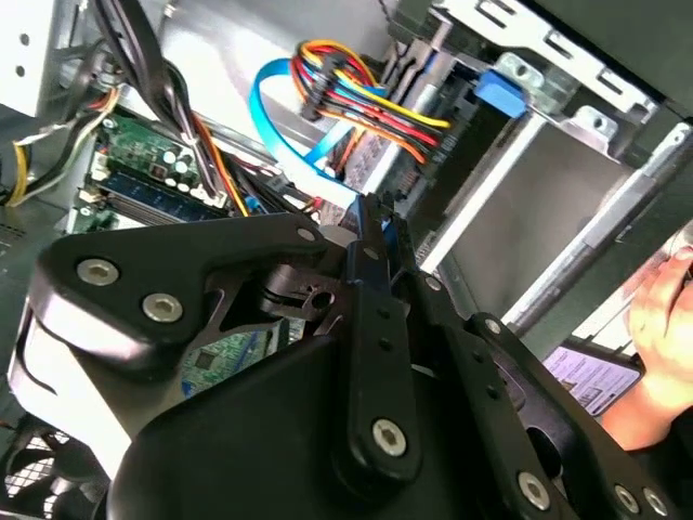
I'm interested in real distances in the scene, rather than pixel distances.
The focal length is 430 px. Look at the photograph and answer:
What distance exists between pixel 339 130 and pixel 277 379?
0.649 feet

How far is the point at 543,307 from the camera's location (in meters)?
0.178

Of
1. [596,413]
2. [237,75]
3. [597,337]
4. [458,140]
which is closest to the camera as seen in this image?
[458,140]

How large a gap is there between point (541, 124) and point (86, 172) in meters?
0.304

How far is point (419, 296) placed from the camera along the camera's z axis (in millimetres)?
120

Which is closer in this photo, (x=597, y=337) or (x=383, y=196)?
(x=383, y=196)

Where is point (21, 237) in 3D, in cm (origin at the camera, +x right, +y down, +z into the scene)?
(-21.8, -1.3, 28.5)

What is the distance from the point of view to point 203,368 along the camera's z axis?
0.403m

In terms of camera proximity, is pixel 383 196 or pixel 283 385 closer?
pixel 283 385

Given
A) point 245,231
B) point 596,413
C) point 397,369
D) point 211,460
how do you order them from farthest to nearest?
point 596,413, point 245,231, point 397,369, point 211,460

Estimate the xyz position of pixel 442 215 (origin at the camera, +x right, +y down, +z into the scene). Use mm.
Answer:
(40, -17, 176)

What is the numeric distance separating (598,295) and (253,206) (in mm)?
200

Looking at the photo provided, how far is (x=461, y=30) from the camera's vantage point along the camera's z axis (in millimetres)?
151

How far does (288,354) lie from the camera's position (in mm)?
83

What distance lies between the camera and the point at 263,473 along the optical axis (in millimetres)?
60

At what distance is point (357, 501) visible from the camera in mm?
62

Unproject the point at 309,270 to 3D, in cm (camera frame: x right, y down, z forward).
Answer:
(-1.0, 0.4, 11.4)

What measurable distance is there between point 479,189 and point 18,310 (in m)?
0.339

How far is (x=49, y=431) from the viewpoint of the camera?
331 mm

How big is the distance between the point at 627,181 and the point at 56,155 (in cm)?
34.1

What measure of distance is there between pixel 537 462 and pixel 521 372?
0.121 ft

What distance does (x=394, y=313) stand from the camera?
97 mm

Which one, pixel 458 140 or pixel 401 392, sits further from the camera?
pixel 458 140
